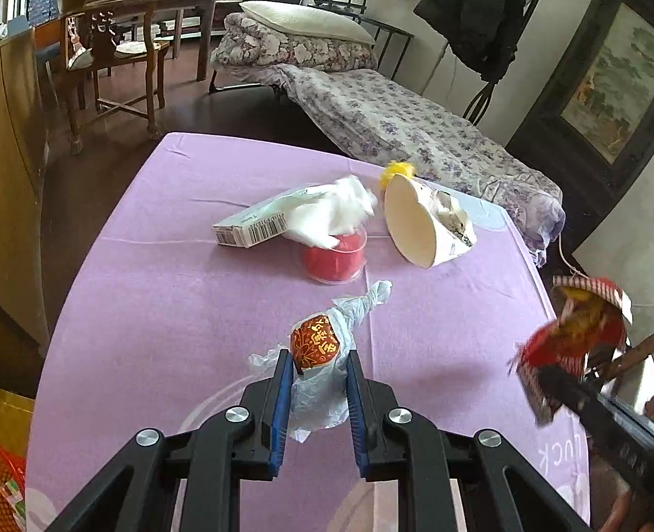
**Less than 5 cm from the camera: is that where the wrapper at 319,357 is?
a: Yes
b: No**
b

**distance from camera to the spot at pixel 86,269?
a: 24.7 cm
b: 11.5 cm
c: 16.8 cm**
c

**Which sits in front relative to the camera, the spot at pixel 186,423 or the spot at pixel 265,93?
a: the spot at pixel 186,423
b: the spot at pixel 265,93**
a

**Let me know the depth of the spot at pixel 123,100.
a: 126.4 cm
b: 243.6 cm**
a

